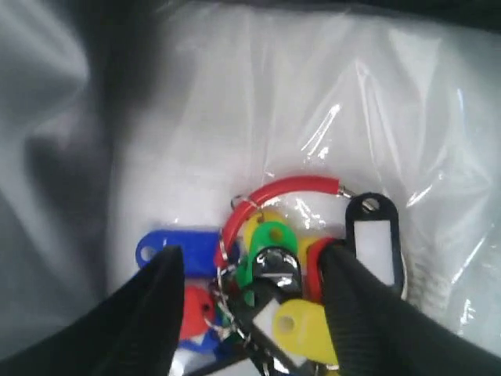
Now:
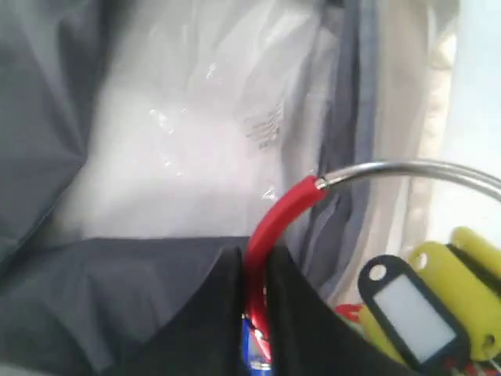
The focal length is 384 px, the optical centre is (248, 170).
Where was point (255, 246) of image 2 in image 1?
moved
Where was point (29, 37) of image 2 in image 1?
out of view
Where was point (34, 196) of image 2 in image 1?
out of view
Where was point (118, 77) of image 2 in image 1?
[139, 171]
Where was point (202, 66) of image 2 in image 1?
[281, 154]
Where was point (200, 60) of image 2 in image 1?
[277, 141]
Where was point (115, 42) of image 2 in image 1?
[128, 107]
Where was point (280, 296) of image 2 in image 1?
on the gripper
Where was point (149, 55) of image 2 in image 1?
[187, 130]
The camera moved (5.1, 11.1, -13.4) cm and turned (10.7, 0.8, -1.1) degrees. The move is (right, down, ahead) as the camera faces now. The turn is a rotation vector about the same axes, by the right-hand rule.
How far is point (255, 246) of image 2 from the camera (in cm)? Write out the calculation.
Match in image 1: it moved, so can't triangulate
Estimated depth ≈ 10.8 cm
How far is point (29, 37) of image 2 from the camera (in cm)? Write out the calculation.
Match in image 1: out of view, so can't triangulate
Estimated depth ≈ 28.5 cm
